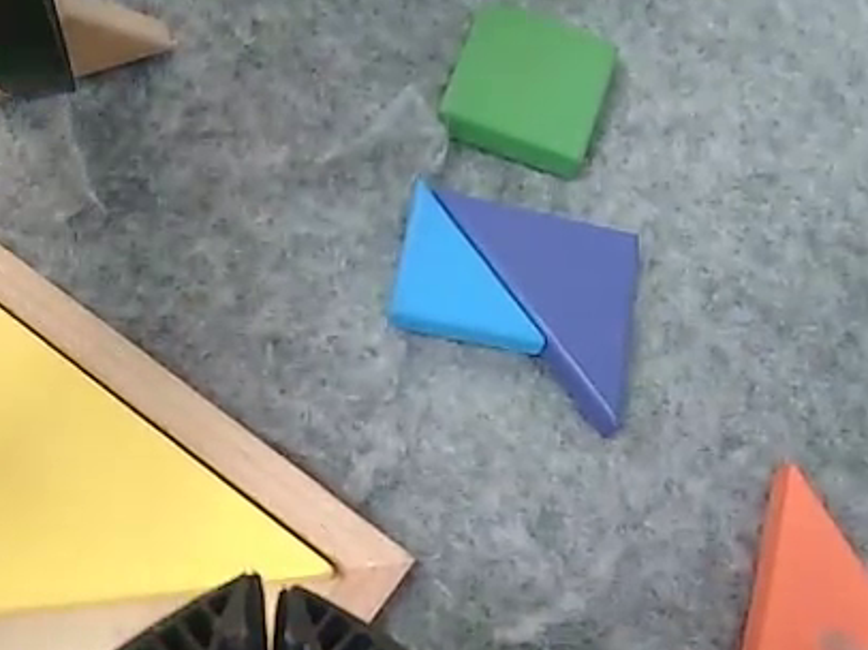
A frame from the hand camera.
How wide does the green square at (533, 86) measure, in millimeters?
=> 36 millimeters
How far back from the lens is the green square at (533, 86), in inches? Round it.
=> It's 9 inches away.
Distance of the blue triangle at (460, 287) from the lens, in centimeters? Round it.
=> Roughly 21 centimeters.
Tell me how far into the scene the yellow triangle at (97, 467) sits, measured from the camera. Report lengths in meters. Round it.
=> Around 0.20 meters.
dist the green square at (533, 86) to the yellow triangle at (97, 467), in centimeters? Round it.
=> Roughly 14 centimeters.
